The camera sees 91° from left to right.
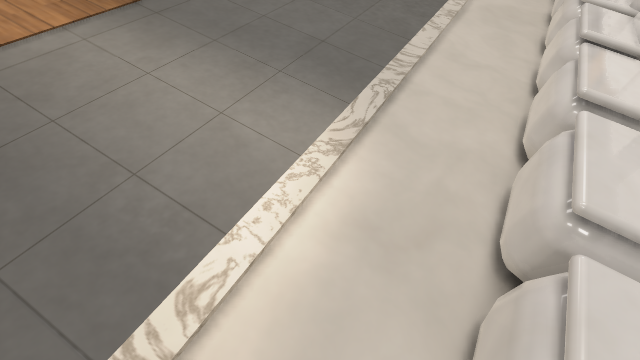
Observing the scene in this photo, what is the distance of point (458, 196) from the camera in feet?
4.103

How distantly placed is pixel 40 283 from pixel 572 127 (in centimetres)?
205.7

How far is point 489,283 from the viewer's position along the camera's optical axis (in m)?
1.028

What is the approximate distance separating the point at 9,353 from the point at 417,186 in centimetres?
150.3

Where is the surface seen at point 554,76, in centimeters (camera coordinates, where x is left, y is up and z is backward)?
(-106.4, 47.0, -143.4)

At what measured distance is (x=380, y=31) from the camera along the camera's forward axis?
2846mm

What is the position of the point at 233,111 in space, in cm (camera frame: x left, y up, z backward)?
(51.9, 41.1, -189.6)

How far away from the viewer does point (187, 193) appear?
1488 mm

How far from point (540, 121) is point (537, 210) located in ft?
1.973

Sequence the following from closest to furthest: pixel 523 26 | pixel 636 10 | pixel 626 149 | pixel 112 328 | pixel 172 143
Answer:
pixel 626 149 < pixel 112 328 < pixel 172 143 < pixel 636 10 < pixel 523 26

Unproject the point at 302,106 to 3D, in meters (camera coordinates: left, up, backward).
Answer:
(0.112, 0.469, -2.016)

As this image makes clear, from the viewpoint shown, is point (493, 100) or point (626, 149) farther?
point (493, 100)

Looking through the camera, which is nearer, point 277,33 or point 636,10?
point 636,10

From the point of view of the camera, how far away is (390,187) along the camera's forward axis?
123.2 centimetres

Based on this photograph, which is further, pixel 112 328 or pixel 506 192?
pixel 506 192

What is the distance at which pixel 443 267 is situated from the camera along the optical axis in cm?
104.2

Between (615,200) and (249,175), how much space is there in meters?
1.367

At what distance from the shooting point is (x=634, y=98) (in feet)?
3.673

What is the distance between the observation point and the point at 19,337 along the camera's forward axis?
104.6cm

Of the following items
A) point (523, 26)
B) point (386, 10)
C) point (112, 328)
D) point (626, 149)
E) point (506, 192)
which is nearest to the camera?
point (626, 149)

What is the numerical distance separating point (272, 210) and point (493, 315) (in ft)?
2.269

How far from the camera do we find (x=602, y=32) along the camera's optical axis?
4.903 ft

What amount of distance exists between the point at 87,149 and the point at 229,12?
1732 millimetres
